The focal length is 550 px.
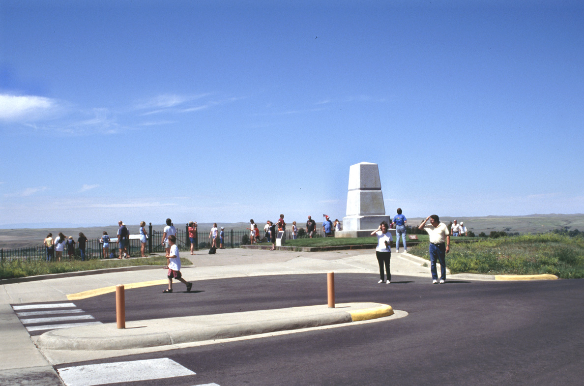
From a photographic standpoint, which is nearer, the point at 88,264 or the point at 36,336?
the point at 36,336

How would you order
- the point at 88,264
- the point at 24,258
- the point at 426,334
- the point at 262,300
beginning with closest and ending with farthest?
the point at 426,334 < the point at 262,300 < the point at 88,264 < the point at 24,258

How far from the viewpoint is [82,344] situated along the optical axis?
7.37 metres

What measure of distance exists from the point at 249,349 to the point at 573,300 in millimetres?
7345

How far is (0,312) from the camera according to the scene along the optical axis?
1173cm

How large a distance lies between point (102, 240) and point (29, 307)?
1557 cm

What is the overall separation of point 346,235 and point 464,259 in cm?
1526

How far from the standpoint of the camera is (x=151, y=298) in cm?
1301

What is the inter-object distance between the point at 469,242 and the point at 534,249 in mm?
5268

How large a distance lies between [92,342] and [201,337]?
145cm

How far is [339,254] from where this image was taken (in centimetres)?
2340

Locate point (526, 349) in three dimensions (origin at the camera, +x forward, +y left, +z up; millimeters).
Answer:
(6865, -2954, -1972)

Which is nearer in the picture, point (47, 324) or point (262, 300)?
point (47, 324)

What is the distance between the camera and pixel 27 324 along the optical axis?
33.1ft

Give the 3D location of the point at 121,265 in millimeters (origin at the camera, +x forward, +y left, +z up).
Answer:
(20330, 6294, -2693)

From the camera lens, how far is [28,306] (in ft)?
41.6

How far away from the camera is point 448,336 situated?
25.5 ft

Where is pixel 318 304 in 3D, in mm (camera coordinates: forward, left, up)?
(11331, -545, -2302)

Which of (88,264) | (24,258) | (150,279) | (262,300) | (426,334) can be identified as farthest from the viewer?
(24,258)

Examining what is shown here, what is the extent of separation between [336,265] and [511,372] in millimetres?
14648

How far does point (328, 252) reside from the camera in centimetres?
2439

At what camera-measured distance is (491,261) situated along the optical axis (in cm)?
1767

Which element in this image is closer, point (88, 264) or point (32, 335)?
point (32, 335)
